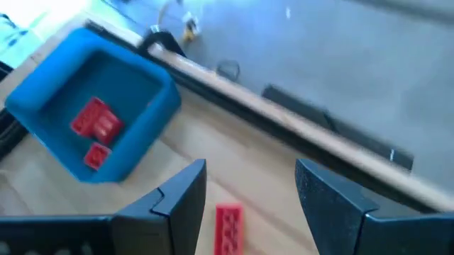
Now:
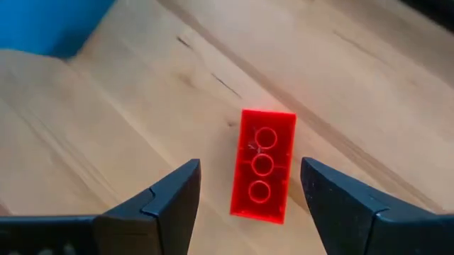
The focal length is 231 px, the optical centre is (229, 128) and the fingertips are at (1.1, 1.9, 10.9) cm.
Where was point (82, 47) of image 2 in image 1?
[128, 175]
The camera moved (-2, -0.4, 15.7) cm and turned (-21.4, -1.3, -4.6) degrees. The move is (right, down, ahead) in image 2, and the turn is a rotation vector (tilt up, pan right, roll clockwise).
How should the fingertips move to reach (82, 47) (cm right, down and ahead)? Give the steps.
Match in image 1: (128, 175)
Lens distortion: small
With the camera's turn undone = (128, 175) rotated by (21.4, 1.3, 4.6) degrees = (134, 80)
Disparity in x = 134 - 82 = 52 px
Pixels from centre = 134 - 229 = -95 px
Depth = (focal length * move right - pixels from centre * move ahead) / disparity = (231 * (-2) - (-95) * 15.7) / 52 = (-462 - (-1491.5)) / 52 = 1029.5 / 52 = 19.8 cm
Right of the camera: about -12.8 cm
Down from the camera: about -7.0 cm
From the fingertips = (right, down, depth) - fingertips = (-12.8, -7.0, 19.8) - (1.1, 1.9, 10.9) = (-13.9, -8.9, 8.9) cm
Would closing now pinch that exact spot? no
